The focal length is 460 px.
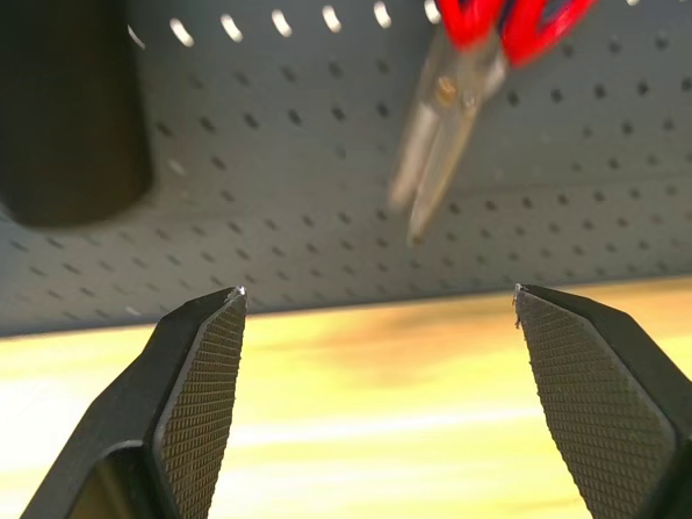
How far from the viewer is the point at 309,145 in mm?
252

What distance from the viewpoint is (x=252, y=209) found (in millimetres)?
289

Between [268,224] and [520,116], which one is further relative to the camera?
[268,224]

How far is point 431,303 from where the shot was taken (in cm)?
34.2

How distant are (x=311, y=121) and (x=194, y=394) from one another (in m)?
0.20

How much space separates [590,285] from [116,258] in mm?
348

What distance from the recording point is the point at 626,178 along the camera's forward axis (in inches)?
10.94

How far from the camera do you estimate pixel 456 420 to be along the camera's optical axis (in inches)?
10.97

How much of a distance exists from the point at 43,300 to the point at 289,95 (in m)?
0.26

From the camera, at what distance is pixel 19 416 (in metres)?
0.31

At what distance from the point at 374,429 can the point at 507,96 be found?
0.20 metres

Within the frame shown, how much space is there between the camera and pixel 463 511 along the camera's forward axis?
0.24 m

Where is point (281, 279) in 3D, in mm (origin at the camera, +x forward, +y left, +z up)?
(335, 47, -14)

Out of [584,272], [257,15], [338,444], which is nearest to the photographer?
[257,15]

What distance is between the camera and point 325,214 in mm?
291

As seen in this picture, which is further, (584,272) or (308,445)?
(584,272)

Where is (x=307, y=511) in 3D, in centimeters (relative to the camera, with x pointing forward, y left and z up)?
(25.0, 2.1, -13.9)
